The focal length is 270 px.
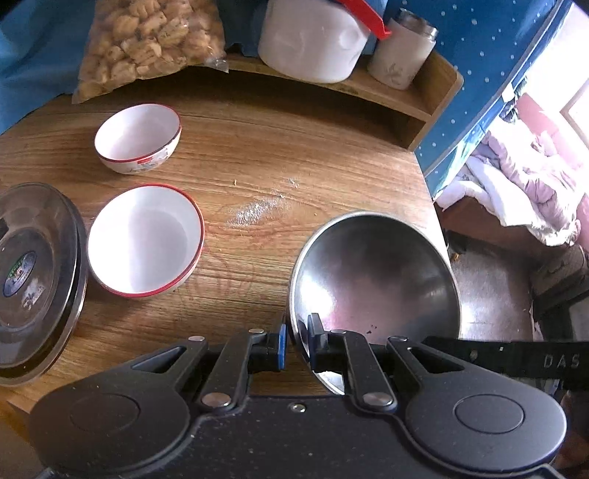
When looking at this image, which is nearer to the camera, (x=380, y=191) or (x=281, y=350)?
(x=281, y=350)

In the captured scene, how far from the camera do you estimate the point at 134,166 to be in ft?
0.639

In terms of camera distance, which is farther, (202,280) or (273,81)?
(273,81)

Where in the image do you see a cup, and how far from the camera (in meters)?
(401,52), 0.252 meters

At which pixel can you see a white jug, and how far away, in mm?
[313,41], 199 mm

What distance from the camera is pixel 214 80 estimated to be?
12.57 inches

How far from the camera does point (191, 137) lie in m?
0.260

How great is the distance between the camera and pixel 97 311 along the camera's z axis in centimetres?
16.1

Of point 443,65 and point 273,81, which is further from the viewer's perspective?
point 273,81

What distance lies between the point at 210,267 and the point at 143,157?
4.28 inches

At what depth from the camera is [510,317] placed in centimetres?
123.5

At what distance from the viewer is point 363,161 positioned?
0.310 metres

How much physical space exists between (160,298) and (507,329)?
1.693 m

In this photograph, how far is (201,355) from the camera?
8.4cm

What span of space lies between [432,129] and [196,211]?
0.419 meters

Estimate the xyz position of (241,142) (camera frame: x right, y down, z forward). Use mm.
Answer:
(-60, -118, 273)

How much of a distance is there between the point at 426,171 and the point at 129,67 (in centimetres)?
49.8

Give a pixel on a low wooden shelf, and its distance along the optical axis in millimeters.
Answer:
(423, 103), 303 millimeters

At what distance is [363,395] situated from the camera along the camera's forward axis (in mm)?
61

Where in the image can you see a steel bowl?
(375, 272)

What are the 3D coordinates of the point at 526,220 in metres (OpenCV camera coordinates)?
(0.986, -0.142, 0.876)
